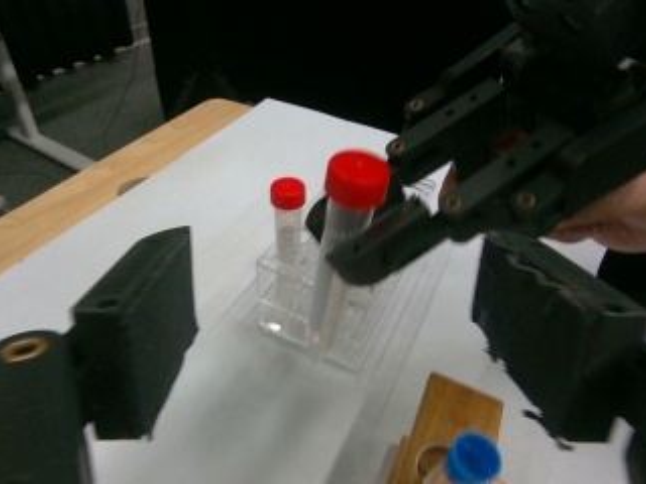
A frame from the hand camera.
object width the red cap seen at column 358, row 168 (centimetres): 2.1
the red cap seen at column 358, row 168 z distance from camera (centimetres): 14.6
